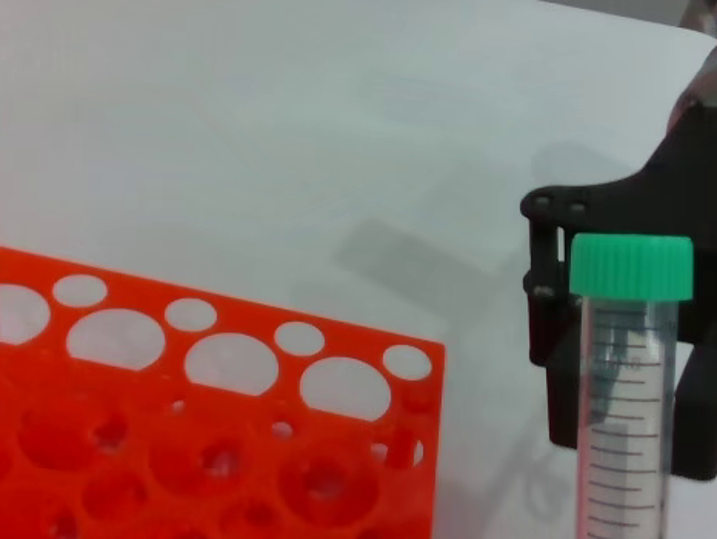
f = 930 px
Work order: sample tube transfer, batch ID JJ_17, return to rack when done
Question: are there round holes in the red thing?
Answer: Yes, the red rack has round holes in it.

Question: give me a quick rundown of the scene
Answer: A black gripper is at the right, with a clear graduated tube with a green screw cap at its jaws. A red rack with holes of different sizes sits at the lower left on a white surface, and soft shadows fall across it.

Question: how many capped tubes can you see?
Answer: There is one capped tube.

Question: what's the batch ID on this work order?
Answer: JJ_17

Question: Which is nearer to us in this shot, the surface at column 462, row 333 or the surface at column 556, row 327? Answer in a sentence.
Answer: That would be the surface at column 556, row 327.

